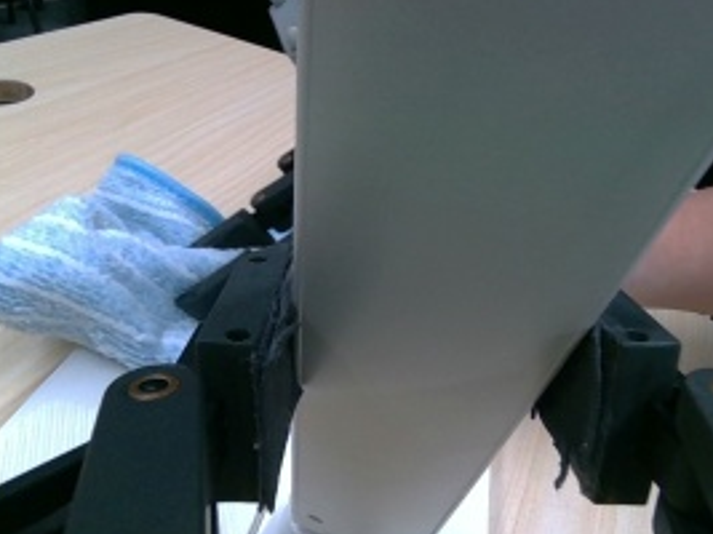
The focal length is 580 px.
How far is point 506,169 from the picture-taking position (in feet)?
0.197

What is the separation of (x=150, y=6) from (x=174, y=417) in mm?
1612

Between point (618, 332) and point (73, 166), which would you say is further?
point (73, 166)

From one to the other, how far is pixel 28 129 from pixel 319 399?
0.384m

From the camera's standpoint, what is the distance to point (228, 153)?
408mm

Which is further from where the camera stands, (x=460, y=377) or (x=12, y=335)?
(x=12, y=335)

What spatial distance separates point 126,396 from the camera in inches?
2.65

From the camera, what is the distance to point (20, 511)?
0.211 ft

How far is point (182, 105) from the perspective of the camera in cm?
45.8

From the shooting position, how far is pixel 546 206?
0.063 metres

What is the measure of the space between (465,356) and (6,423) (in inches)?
8.04

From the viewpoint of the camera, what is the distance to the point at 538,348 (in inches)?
3.18

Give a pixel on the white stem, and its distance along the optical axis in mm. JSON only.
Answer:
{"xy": [436, 212], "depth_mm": 66}

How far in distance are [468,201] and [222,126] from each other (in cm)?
40.5

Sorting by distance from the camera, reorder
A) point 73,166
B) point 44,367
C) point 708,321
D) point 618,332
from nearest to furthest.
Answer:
point 618,332
point 44,367
point 708,321
point 73,166

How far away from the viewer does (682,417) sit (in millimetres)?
69

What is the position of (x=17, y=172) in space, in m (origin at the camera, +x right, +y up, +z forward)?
(-0.206, 0.058, 0.352)

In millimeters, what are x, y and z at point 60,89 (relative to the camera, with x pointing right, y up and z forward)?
(-231, 138, 451)
